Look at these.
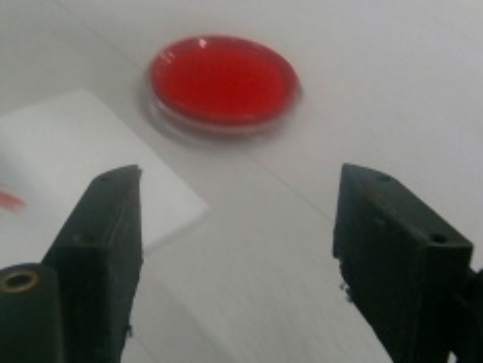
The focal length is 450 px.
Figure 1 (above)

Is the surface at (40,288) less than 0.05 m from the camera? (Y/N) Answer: N
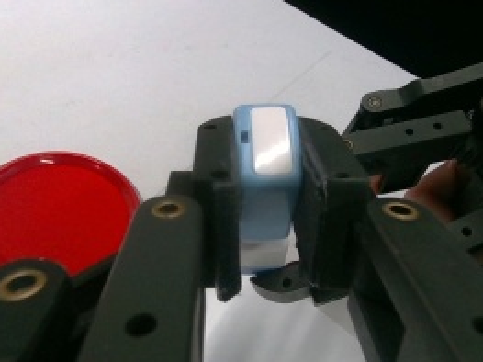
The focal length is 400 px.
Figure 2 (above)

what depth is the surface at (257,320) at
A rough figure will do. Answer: I'd say 0.20 m.
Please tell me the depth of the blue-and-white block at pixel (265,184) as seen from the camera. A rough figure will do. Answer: About 0.10 m.
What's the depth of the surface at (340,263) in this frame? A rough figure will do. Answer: Somewhere near 0.09 m.
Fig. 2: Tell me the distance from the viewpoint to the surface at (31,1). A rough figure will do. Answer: Roughly 0.31 m from the viewpoint.
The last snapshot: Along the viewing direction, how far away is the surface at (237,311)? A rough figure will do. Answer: Close to 0.19 m.
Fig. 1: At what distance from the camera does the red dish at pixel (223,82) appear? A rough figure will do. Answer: Looks like 0.23 m.
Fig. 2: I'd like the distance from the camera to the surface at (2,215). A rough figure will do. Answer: It's about 0.17 m away.
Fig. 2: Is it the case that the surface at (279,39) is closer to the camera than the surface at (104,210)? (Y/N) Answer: N
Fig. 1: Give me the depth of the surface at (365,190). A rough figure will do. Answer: Estimated at 0.09 m.
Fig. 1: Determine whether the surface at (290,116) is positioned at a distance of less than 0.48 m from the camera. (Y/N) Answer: Y
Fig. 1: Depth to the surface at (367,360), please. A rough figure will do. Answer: Around 0.15 m.
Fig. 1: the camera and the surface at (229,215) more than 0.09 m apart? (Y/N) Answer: Y
